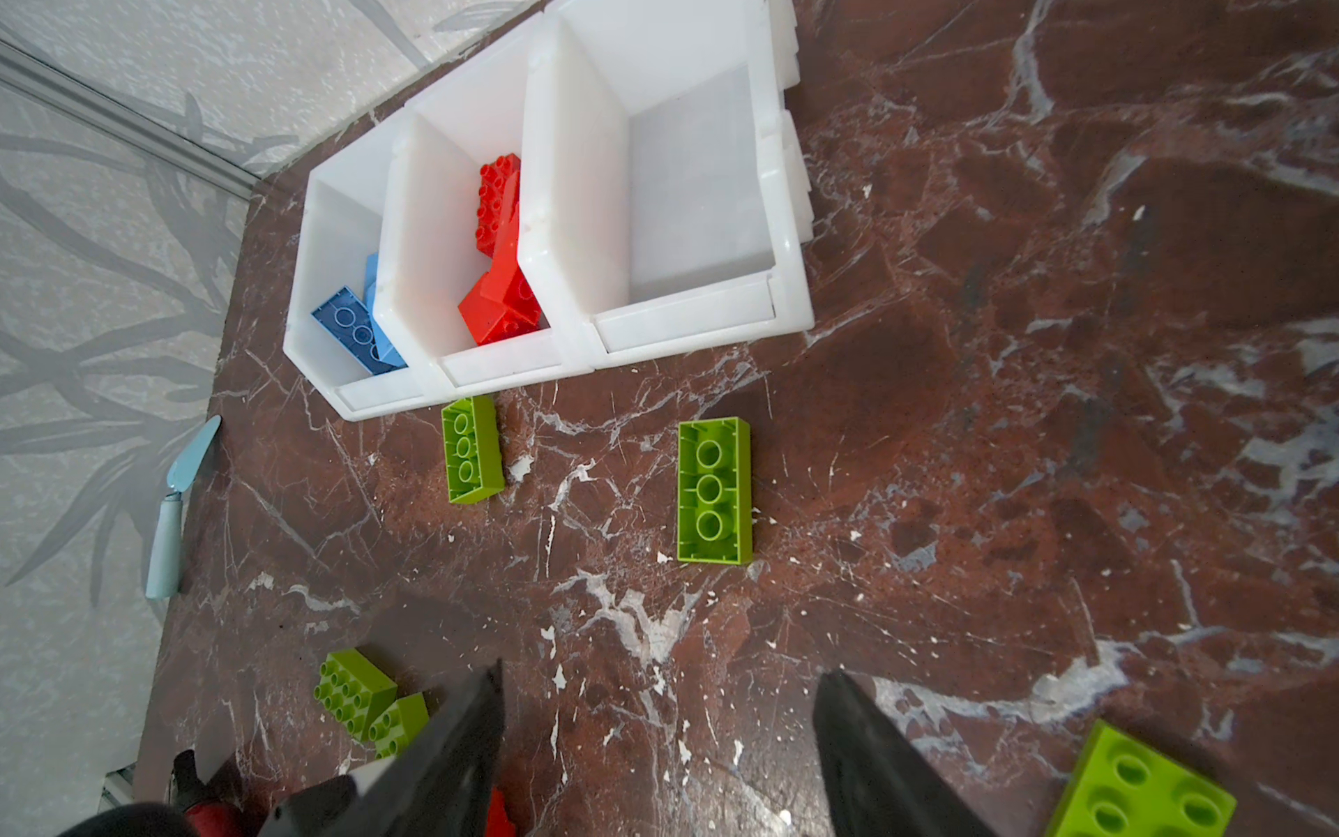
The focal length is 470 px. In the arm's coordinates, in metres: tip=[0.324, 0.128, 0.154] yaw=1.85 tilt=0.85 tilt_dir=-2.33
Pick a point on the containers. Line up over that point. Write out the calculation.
Containers: pixel (681, 328)
Going straight down, the gripper lands at: (805, 607)
Error right in the picture ≈ -0.042 m
Error up in the picture ≈ 0.122 m
Picture right, in the arm's axes = (cos(yaw), sin(yaw)) = (cos(1.85), sin(1.85)) = (-0.276, 0.961)
Picture up, in the arm's axes = (-sin(yaw), cos(yaw)) = (-0.961, -0.276)
Move = error right × picture right + error up × picture up = -0.042 × (-0.276, 0.961) + 0.122 × (-0.961, -0.276) = (-0.106, -0.074) m
Goal = tip + move = (0.324, 0.128) + (-0.106, -0.074) = (0.218, 0.054) m
Distance to move = √((-0.106)² + (-0.074)²) = 0.129 m
Lined up to begin with (within 0.02 m)? 0.129 ≥ 0.02, so no
